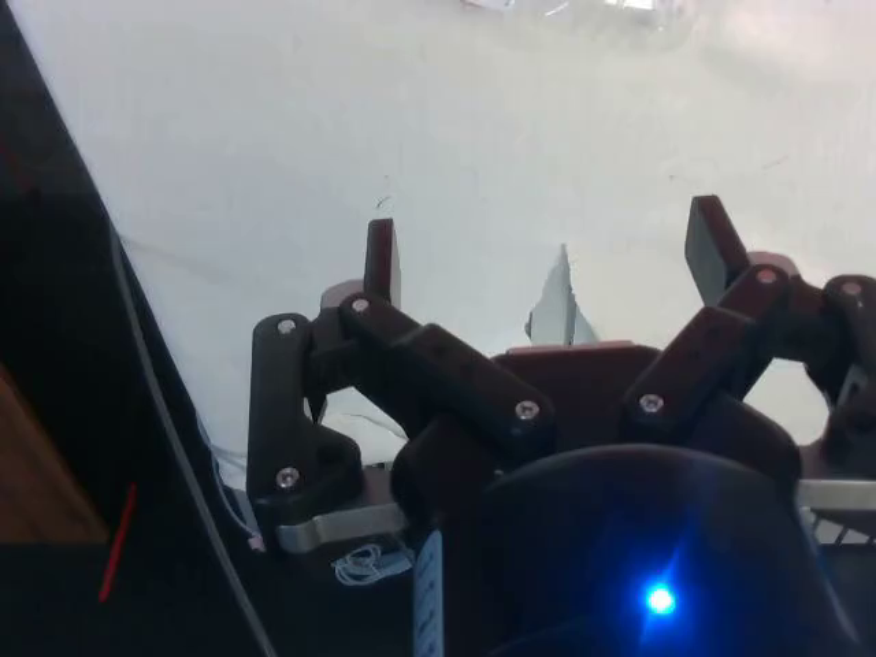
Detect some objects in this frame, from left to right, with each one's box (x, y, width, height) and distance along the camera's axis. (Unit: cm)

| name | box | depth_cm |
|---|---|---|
| brown wooden board | [0, 365, 108, 178] | 111.4 |
| red stick | [0, 140, 34, 53] | 147.1 |
| red stick | [99, 483, 38, 121] | 117.0 |

